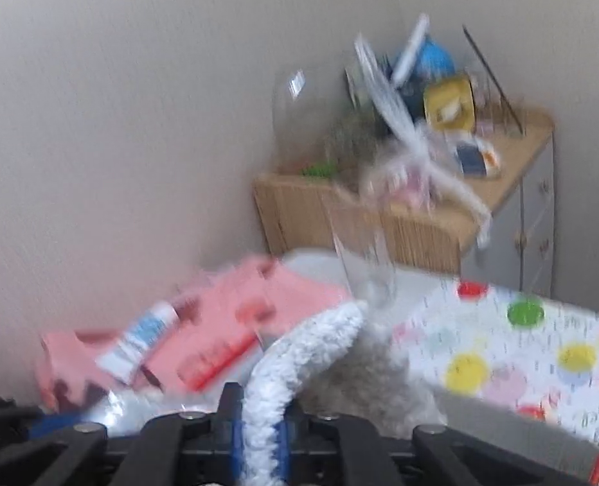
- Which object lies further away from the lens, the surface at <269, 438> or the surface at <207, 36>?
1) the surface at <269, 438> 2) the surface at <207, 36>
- 2
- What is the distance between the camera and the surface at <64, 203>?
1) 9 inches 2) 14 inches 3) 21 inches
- 3
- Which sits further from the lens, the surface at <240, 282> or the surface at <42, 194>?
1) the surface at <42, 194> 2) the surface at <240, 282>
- 2
